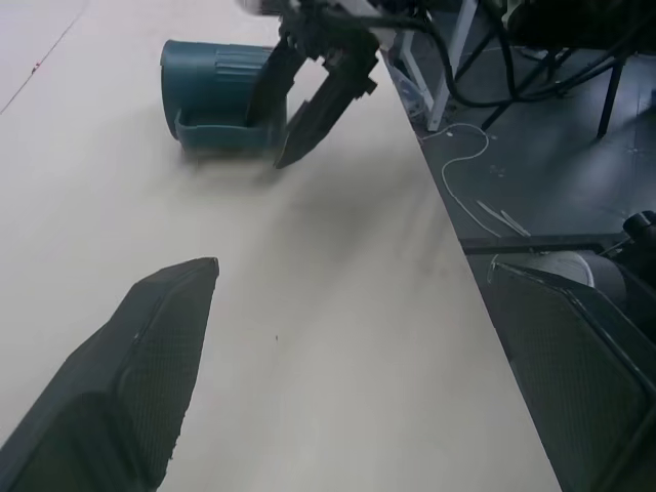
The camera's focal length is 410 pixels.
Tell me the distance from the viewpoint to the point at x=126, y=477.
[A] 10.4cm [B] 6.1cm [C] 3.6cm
[B] 6.1cm
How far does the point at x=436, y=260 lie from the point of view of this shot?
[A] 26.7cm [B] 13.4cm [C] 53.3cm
[A] 26.7cm
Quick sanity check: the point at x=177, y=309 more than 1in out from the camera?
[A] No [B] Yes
[B] Yes
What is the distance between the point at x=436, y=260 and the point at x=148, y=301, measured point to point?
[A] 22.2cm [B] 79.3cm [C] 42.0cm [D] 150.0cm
[A] 22.2cm
